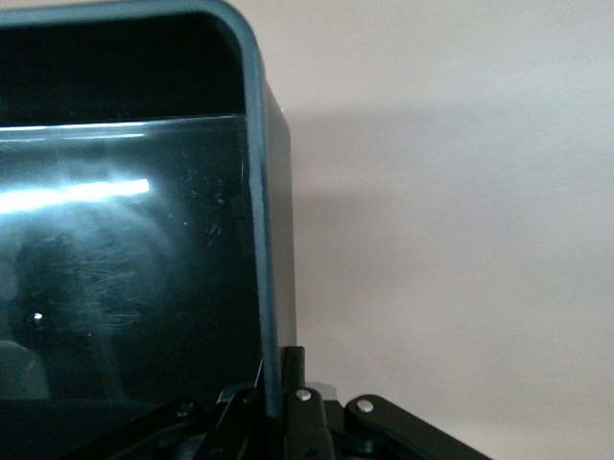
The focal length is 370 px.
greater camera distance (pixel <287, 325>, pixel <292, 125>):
pixel <292, 125>
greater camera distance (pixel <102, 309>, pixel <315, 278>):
pixel <315, 278>
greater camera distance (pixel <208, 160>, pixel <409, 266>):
pixel <409, 266>
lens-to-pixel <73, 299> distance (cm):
25
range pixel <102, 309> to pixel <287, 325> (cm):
17
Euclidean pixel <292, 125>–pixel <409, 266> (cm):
15
